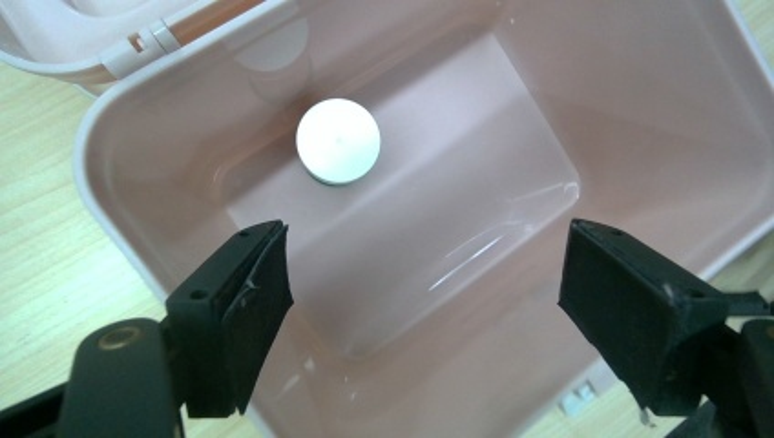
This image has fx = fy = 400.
Operator: Looking at the white cap at (338, 141), how wide is it?
[A] 0.9 in
[B] 1.6 in
Robot: B
Operator: What's the z-distance of the white cap at (338, 141) from the camera?
[A] 14.2 in
[B] 7.4 in
Robot: B
